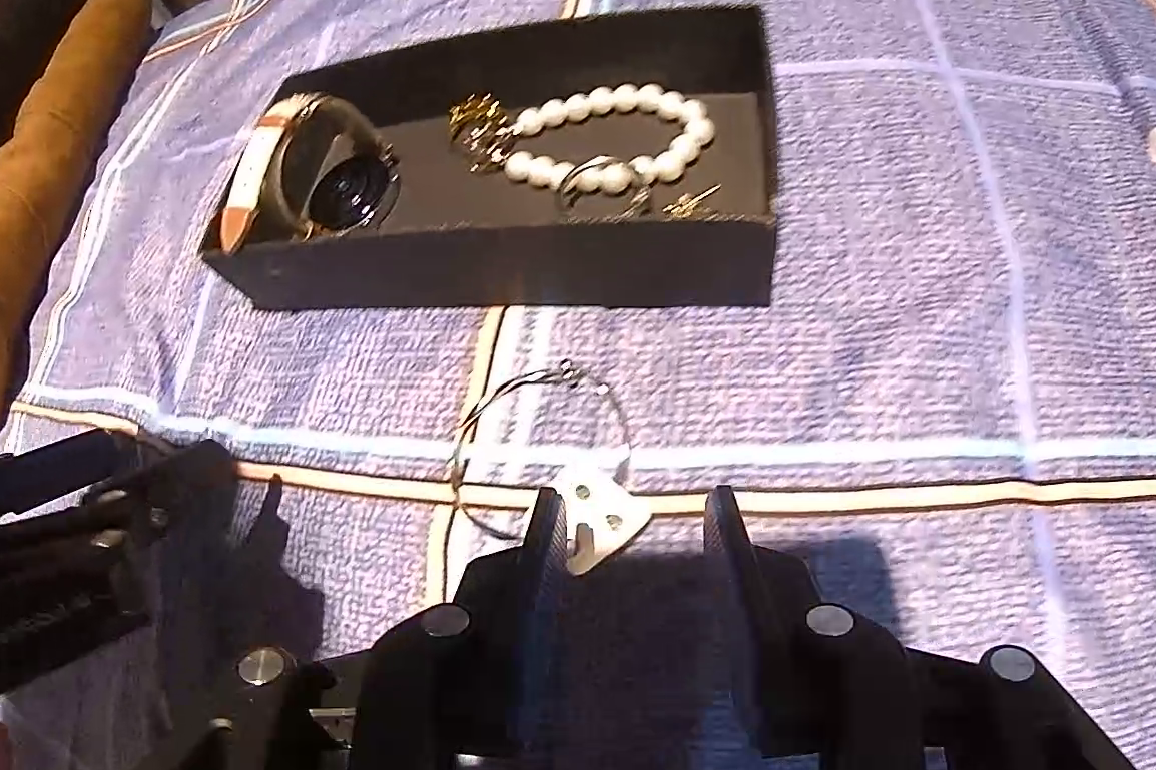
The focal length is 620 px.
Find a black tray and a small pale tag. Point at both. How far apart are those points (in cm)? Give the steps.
Black tray: at (458, 241), depth ≈ 16.5 cm
Small pale tag: at (608, 518), depth ≈ 15.7 cm
Gap across the image ≈ 8.5 cm
Depth gap = 16.5 − 15.7 = 0.8 cm
Total distance = √(gap across the image² + depth gap²) = √(8.5² + 0.8²) = 8.5 cm
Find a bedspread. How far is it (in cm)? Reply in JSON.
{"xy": [1025, 396], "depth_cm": 15.1}
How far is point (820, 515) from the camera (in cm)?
14.8
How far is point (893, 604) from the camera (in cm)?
13.2
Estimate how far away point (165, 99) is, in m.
0.317
